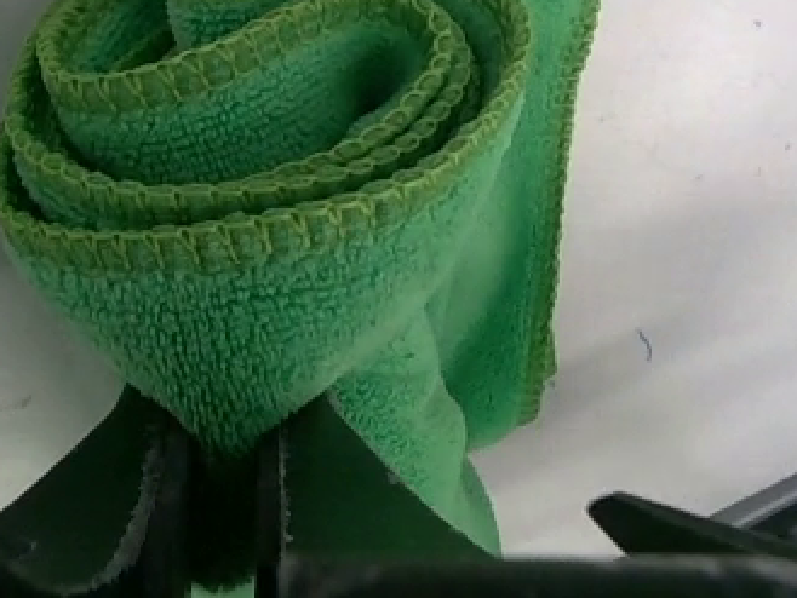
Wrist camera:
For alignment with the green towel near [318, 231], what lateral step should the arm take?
1.0 cm right

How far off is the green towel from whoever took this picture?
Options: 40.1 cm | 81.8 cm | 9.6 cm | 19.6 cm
9.6 cm

